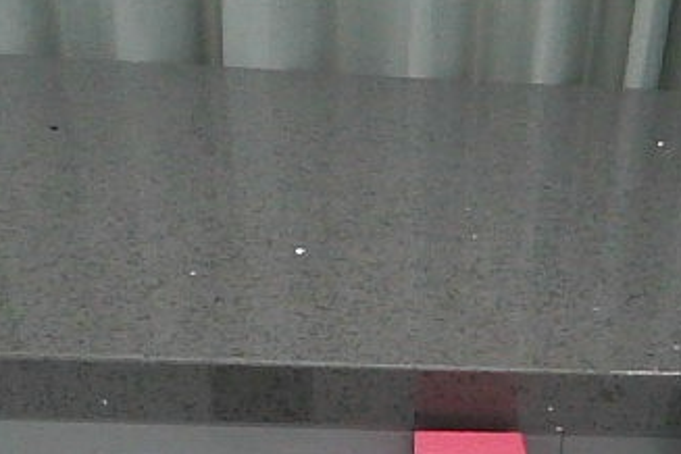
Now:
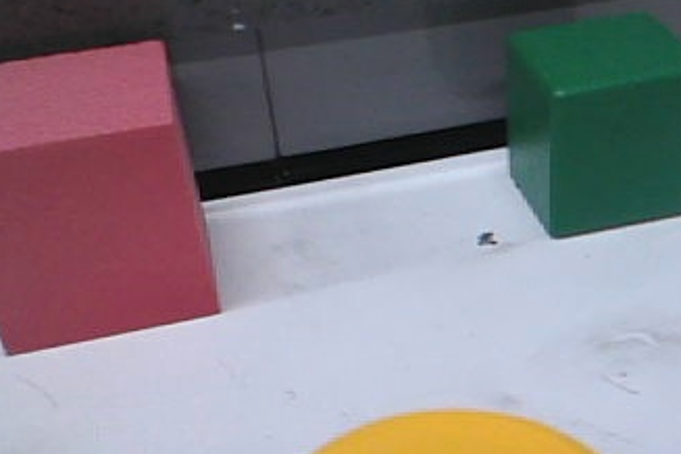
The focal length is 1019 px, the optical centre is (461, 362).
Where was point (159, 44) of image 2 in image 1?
[519, 436]
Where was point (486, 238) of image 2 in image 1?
out of view
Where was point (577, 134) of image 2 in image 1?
out of view
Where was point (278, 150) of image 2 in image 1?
out of view
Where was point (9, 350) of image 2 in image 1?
out of view
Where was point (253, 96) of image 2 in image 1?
out of view
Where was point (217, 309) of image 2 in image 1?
out of view
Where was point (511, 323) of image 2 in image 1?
out of view
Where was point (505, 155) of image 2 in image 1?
out of view
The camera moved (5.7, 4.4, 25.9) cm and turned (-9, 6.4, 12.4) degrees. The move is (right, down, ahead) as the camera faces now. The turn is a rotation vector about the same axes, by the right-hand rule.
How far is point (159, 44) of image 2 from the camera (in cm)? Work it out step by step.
Same point in image 1: (519, 436)
Lens distortion: small
With the camera's turn undone = (519, 436) rotated by (9, -6.4, -12.4) degrees = (403, 275)
Disparity in x = 403 − 159 = 244 px
Pixels from centre = 403 − 461 = -58 px
Depth = (focal length × move right − pixels from centre × move ahead) ÷ disparity = (1019 × 5.7 − (-58) × 25.9) ÷ 244 = (5808.3 − (-1502.2)) ÷ 244 = 7310.5 ÷ 244 = 30.0 cm
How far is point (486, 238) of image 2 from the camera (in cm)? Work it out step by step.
Same point in image 1: out of view, so can't triangulate
Estimated depth ≈ 31.8 cm
